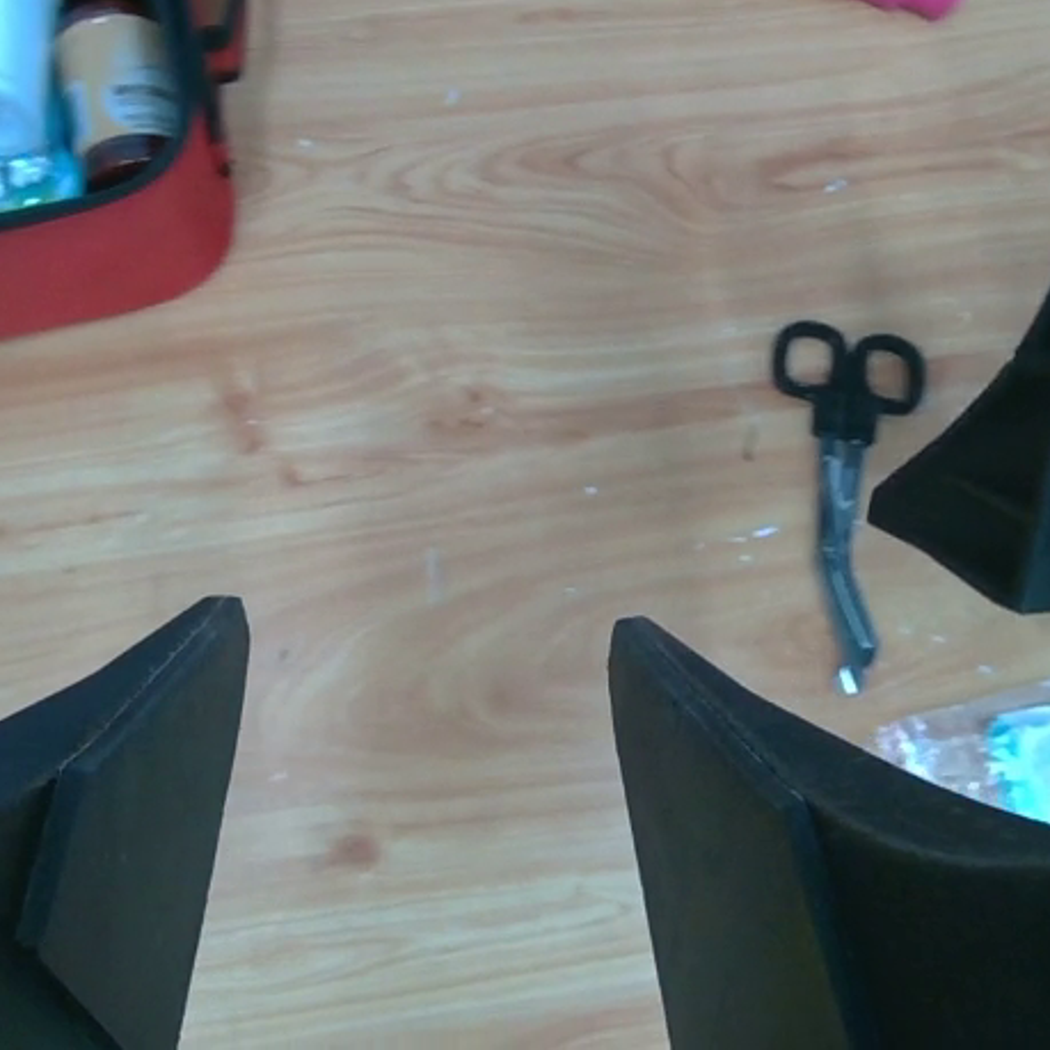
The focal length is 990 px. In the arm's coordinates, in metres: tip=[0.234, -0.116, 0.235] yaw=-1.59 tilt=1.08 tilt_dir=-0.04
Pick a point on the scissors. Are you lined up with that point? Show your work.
Scissors: pixel (845, 403)
Where the gripper would land if lowered vertically: (404, 685)
Error right in the image ≈ 0.173 m
Error up in the image ≈ 0.113 m
Image right, in the arm's axes = (cos(yaw), sin(yaw)) = (cos(-1.59), sin(-1.59)) = (-0.019, -1.000)
Image up, in the arm's axes = (-sin(yaw), cos(yaw)) = (1.000, -0.019)
Move = error right × image right + error up × image up = 0.173 × (-0.019, -1.000) + 0.113 × (1.000, -0.019) = (0.110, -0.175) m
New position = tip + move = (0.234, -0.116) + (0.110, -0.175) = (0.344, -0.291) m
Length of the move = √(0.110² + (-0.175)²) = 0.207 m
Lined up (within 0.02 m)? 0.207 ≥ 0.02, so no
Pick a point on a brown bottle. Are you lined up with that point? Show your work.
Brown bottle: pixel (110, 56)
Where the gripper would land if lowered vertically: (404, 685)
Error right in the image ≈ -0.111 m
Error up in the image ≈ 0.216 m
Image right, in the arm's axes = (cos(yaw), sin(yaw)) = (cos(-1.59), sin(-1.59)) = (-0.019, -1.000)
Image up, in the arm's axes = (-sin(yaw), cos(yaw)) = (1.000, -0.019)
Move = error right × image right + error up × image up = -0.111 × (-0.019, -1.000) + 0.216 × (1.000, -0.019) = (0.218, 0.107) m
New position = tip + move = (0.234, -0.116) + (0.218, 0.107) = (0.452, -0.009) m
Length of the move = √(0.218² + 0.107²) = 0.243 m
Lined up (within 0.02 m)? 0.243 ≥ 0.02, so no
